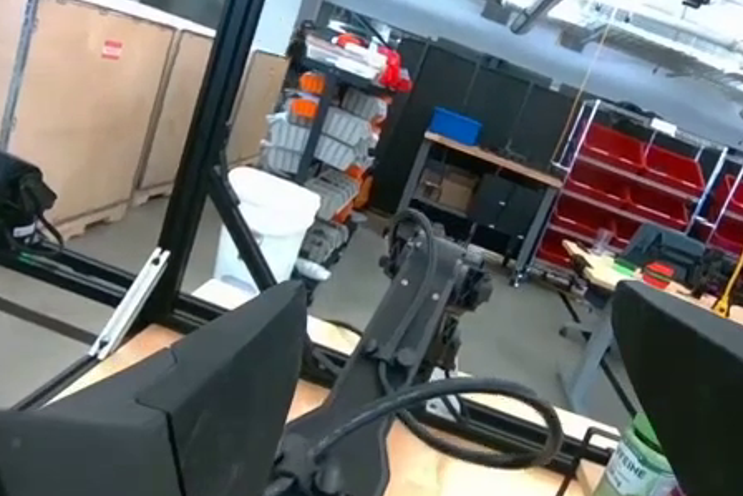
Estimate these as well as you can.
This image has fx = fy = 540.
(1) Do you know how far the fingertips are from the bottle @ (639,481)? In mm, please. Tell me briefly.
Solution: 408 millimetres away.
